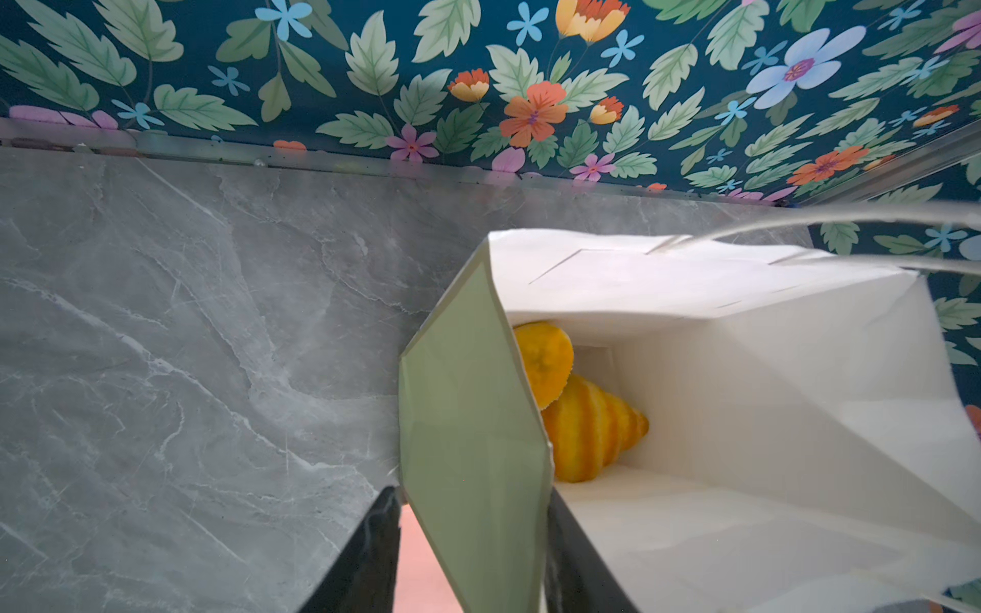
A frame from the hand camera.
My fingers vs the ridged croissant at column 595, row 429: how far apart, left to right? -> 10 centimetres right
